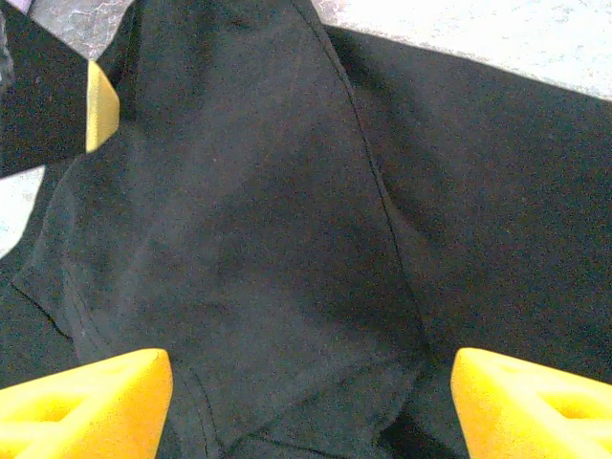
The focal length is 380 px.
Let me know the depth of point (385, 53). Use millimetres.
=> about 168mm
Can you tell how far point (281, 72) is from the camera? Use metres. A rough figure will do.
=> about 0.17m
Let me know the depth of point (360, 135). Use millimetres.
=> about 153mm
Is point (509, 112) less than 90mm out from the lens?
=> no
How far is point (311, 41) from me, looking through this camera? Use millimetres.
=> about 165mm
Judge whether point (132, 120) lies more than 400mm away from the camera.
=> no
